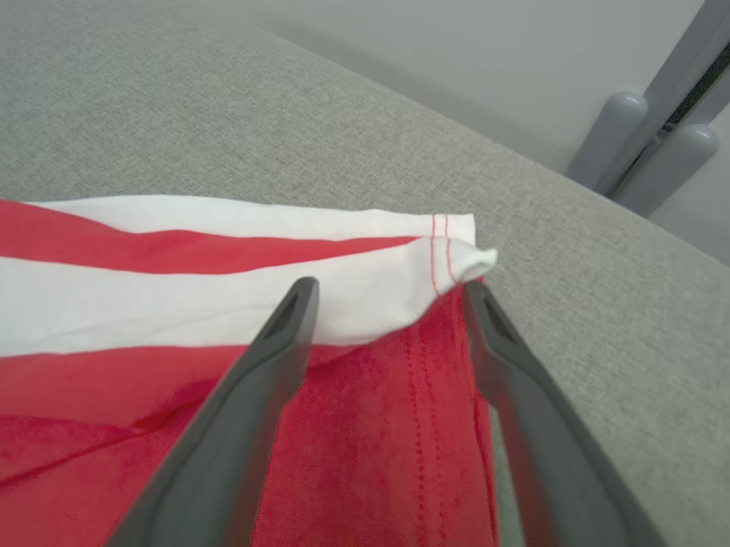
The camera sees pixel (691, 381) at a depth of 14 centimeters.
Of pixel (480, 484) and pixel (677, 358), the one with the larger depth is pixel (677, 358).
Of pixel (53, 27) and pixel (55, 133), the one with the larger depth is pixel (53, 27).
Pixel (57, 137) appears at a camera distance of 19 centimeters.
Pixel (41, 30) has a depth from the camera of 24 centimeters.
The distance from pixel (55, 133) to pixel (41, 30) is 11 centimeters.
